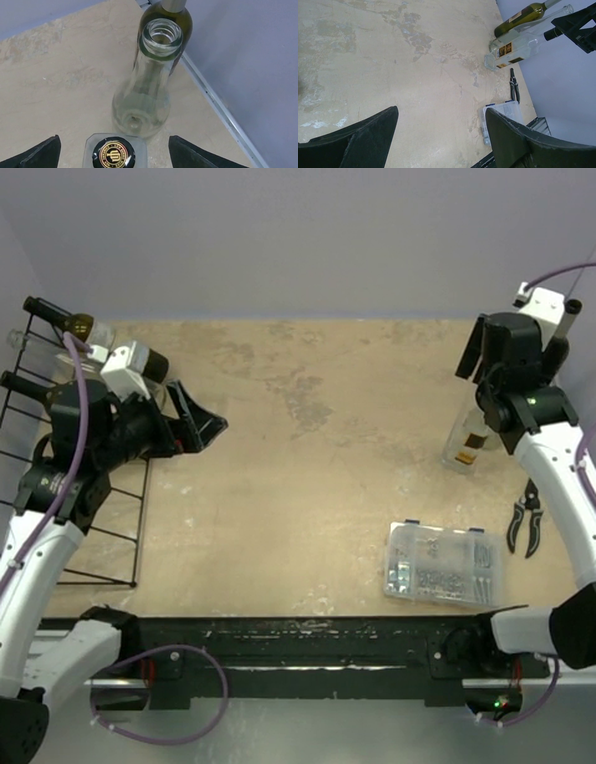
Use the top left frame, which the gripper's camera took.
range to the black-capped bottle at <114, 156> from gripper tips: 0.012 metres.
